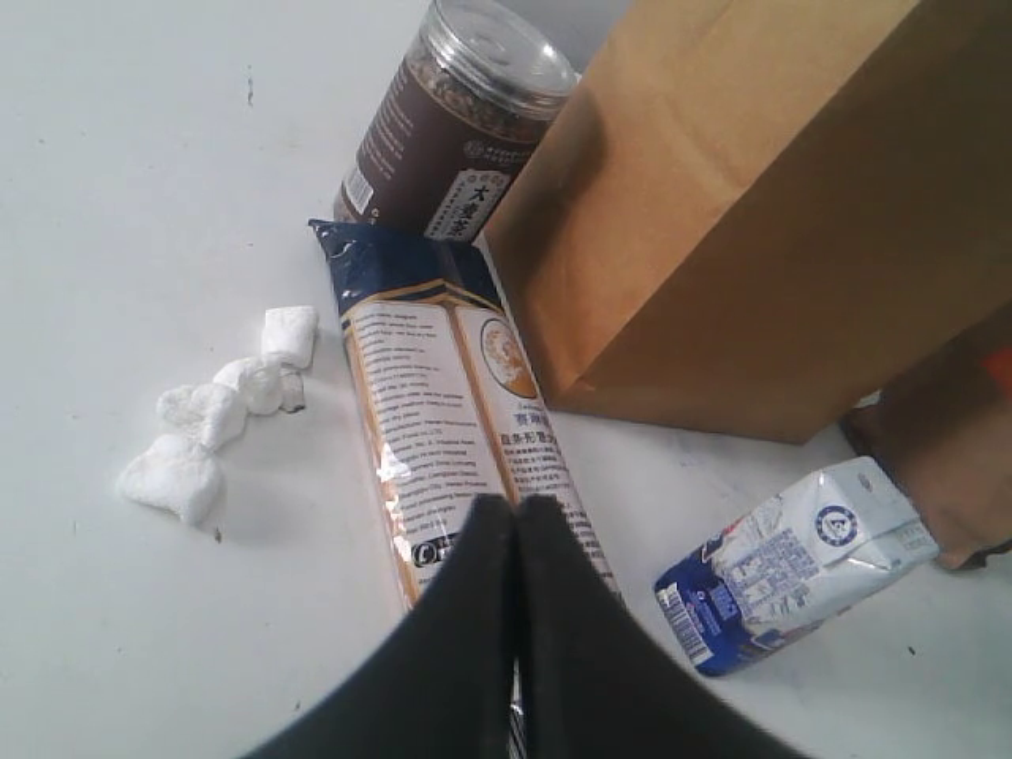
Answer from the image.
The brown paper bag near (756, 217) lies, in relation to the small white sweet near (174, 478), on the right side of it in the image.
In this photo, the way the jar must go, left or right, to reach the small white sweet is left.
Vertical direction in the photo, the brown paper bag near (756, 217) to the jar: up.
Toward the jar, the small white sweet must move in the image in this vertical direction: up.
